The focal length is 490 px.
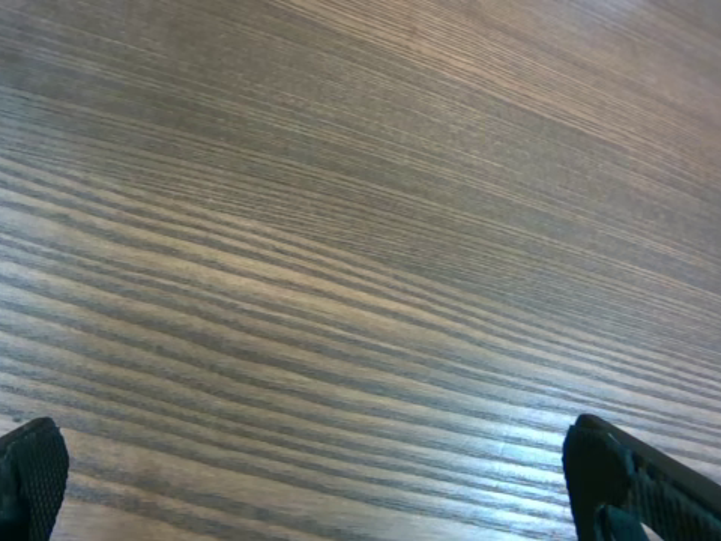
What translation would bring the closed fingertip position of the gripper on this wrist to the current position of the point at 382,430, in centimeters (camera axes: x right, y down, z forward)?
(1.8, 2.8, 9.4)

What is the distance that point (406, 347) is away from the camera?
0.205 metres

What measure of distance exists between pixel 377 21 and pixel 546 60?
0.116 meters

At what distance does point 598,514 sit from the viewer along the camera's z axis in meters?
0.085

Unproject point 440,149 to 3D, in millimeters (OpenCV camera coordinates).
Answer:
(40, -61, 249)

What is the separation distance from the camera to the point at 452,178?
24.6cm

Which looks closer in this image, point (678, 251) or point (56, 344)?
point (56, 344)

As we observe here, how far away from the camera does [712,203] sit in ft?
1.081

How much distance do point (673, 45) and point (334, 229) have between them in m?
0.330

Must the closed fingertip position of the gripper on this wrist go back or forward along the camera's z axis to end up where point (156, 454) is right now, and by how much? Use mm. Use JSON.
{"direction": "forward", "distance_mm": 59}

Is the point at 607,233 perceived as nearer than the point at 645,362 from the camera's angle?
No

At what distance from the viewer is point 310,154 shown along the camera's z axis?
21.6cm

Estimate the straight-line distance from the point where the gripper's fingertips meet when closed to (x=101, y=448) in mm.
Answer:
93

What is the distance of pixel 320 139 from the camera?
22.1cm

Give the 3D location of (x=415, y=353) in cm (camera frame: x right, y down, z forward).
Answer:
(2.2, 3.5, 20.6)

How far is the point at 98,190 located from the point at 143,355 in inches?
2.53

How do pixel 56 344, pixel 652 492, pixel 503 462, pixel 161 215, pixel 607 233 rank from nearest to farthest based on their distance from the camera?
1. pixel 652 492
2. pixel 56 344
3. pixel 161 215
4. pixel 503 462
5. pixel 607 233

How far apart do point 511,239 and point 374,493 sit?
13.8cm

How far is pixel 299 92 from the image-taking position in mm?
225

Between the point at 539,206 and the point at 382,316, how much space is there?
116 mm

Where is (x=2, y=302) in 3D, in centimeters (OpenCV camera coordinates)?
(-11.7, 1.1, 14.8)

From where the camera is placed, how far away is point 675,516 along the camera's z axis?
0.228 ft

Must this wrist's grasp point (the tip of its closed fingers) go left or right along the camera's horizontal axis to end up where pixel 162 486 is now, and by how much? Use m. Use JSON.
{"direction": "left", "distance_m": 0.054}

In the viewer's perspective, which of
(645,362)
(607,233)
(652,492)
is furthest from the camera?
(607,233)

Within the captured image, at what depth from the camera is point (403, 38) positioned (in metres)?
0.265

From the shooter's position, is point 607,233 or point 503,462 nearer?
point 503,462
